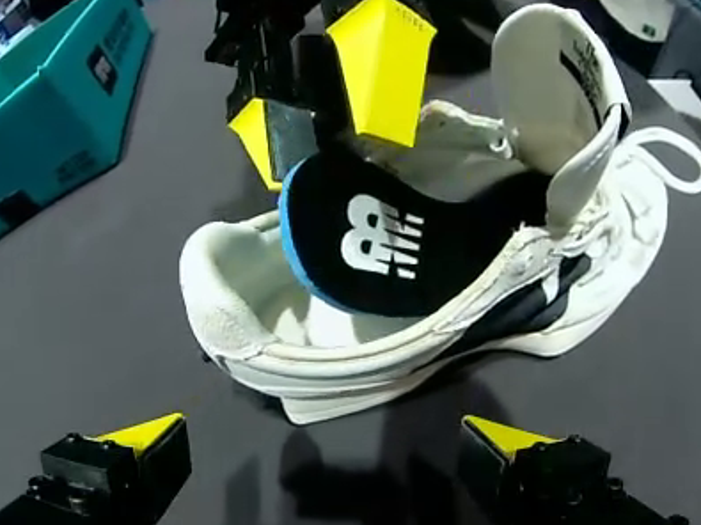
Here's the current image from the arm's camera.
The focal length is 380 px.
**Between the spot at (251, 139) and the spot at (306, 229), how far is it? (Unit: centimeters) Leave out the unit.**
4.1

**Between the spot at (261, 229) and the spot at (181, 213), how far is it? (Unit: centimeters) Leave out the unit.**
17.8

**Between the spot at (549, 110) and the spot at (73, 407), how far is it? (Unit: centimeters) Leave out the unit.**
34.5

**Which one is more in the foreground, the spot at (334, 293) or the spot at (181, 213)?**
spot at (334, 293)

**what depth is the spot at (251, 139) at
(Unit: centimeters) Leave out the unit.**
12.1

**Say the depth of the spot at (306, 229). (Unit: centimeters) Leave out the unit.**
10.9

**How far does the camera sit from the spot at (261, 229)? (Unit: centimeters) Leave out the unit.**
14.0

